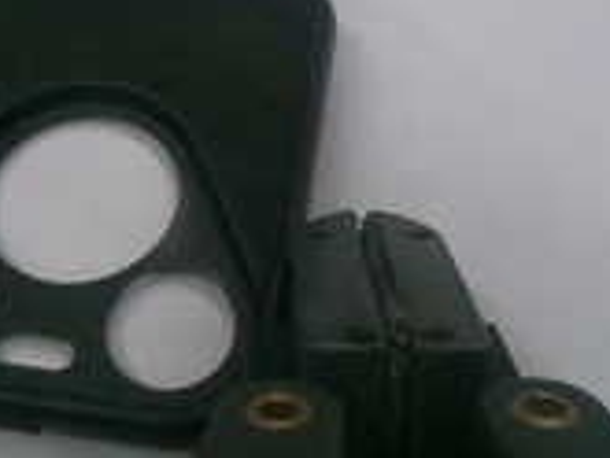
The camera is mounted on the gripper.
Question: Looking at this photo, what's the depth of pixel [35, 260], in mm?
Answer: 117mm

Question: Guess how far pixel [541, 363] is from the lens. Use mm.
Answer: 115mm

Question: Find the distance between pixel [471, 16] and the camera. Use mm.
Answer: 143mm

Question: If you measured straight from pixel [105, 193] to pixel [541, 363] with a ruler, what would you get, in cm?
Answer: 6.9cm

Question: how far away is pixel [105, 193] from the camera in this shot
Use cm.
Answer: 12.2cm

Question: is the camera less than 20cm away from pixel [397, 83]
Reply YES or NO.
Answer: YES

